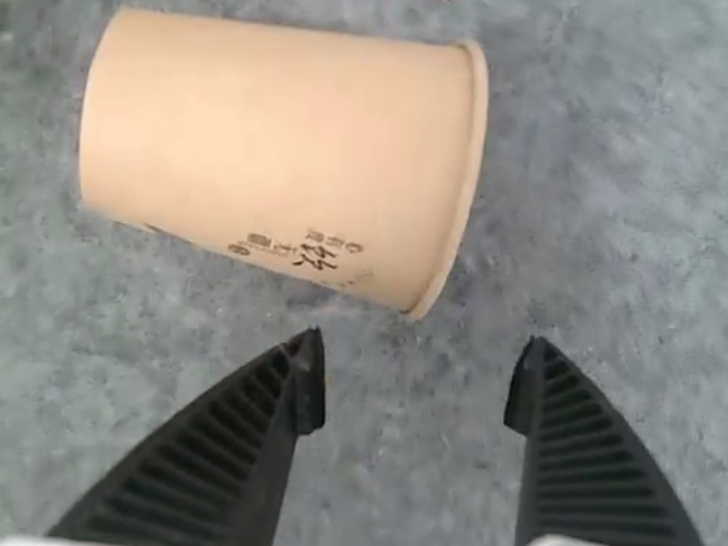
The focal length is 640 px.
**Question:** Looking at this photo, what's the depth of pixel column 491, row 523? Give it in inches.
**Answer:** approx. 8.8in

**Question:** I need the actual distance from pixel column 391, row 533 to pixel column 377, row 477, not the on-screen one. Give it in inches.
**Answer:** approx. 0.8in

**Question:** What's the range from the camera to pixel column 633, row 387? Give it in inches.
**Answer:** approx. 9.4in

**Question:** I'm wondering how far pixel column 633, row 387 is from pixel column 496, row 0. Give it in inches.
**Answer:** approx. 5.8in

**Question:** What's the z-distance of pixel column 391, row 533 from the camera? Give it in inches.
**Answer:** approx. 8.5in

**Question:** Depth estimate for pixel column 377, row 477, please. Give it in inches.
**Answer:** approx. 8.4in

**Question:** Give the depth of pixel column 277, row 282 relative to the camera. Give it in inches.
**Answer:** approx. 8.0in

